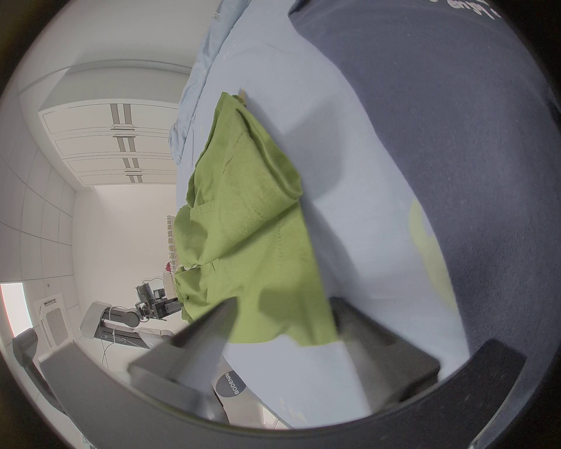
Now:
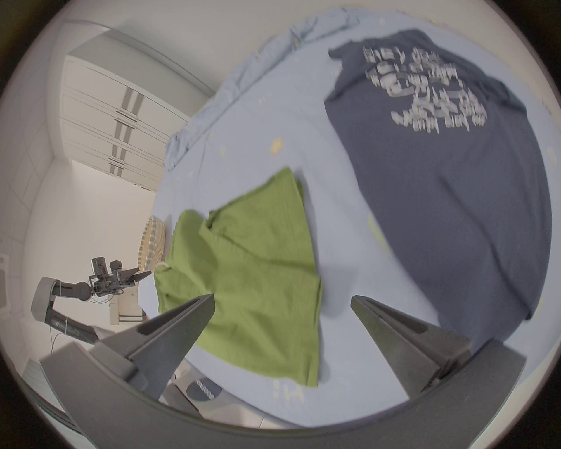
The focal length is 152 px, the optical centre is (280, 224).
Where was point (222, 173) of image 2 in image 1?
hidden
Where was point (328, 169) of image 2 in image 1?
[306, 112]
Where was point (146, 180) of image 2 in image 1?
[166, 176]
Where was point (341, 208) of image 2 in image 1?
[339, 198]
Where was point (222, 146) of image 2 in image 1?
[202, 125]
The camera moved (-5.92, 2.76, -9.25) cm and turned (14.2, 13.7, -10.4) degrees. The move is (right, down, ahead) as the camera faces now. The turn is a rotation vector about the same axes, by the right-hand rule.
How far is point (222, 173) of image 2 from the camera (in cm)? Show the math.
In image 1: hidden, so can't triangulate
Depth ≈ 36.6 cm
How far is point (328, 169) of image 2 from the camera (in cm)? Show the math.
In image 1: (306, 112)
Lens distortion: too large to triangulate
Depth ≈ 19.1 cm
